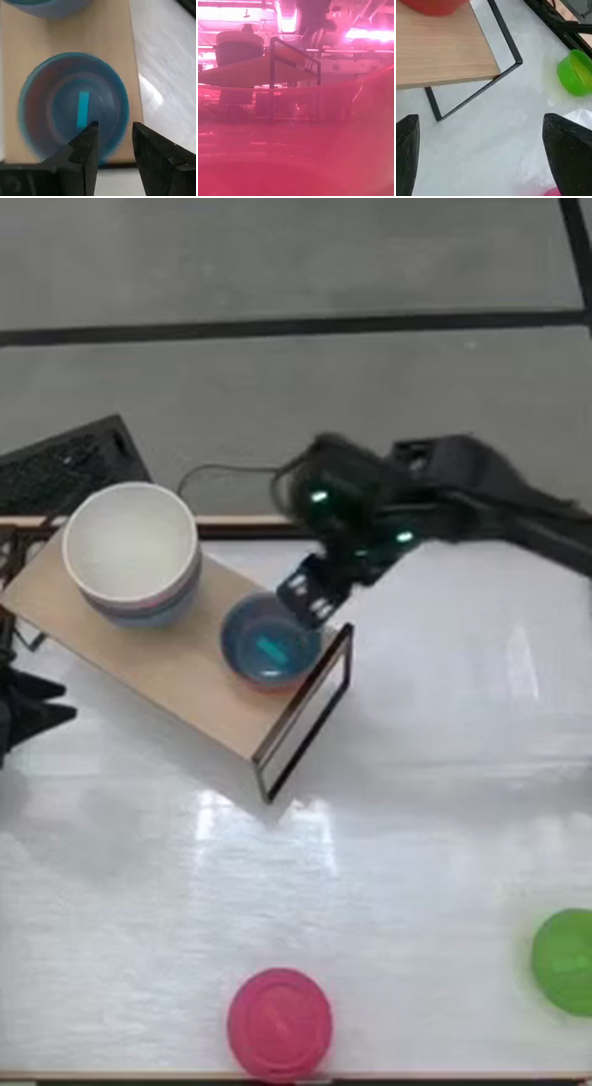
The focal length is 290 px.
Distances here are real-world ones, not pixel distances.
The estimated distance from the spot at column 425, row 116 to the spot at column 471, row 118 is 0.088 metres.
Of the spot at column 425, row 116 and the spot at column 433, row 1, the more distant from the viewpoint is the spot at column 425, row 116.
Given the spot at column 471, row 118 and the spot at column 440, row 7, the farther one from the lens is the spot at column 471, row 118.
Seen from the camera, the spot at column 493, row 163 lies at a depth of 0.471 metres.
